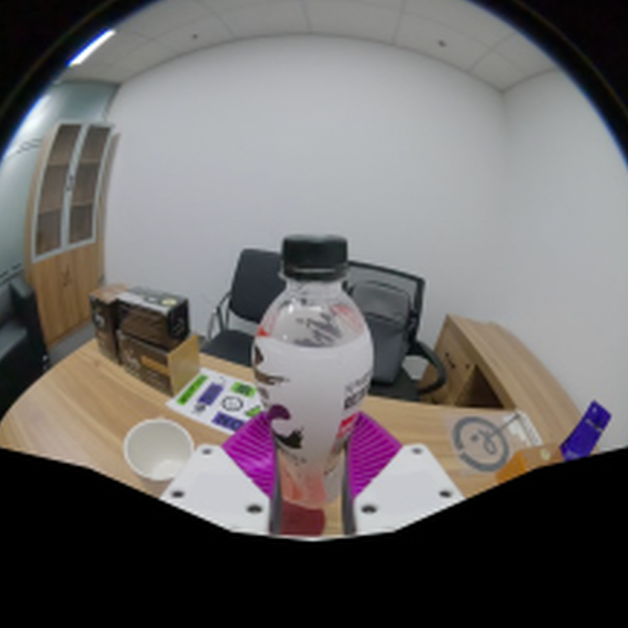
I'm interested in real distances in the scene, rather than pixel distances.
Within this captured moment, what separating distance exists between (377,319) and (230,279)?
3.486ft

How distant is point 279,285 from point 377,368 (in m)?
0.668

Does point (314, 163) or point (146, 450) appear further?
point (314, 163)

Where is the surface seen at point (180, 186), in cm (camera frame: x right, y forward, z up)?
(-95.1, 145.5, 90.8)

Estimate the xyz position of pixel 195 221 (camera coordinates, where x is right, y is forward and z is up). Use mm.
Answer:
(-821, 1533, 640)

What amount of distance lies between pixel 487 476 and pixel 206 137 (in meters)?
2.124

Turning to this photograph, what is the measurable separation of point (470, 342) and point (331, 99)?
5.215 ft

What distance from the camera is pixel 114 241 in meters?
1.658

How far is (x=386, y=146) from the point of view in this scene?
4.047 feet

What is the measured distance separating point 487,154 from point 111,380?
6.946 feet

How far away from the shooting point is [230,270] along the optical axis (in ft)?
5.321

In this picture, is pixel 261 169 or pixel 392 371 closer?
pixel 392 371

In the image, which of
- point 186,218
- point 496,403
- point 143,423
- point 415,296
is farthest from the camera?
point 186,218

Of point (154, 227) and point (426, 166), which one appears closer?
point (426, 166)

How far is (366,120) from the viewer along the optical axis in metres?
1.187

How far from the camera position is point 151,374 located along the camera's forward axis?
382 mm

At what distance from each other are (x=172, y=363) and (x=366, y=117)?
1.626 metres

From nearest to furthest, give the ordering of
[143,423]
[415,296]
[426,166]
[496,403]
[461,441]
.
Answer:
[143,423] < [461,441] < [496,403] < [415,296] < [426,166]

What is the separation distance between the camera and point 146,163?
1.403 metres

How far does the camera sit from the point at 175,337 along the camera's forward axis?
0.372 metres

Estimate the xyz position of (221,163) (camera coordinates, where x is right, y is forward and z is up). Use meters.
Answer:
(-0.613, 1.380, 0.997)

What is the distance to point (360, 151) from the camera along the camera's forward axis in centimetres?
127.1

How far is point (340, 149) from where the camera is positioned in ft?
4.200
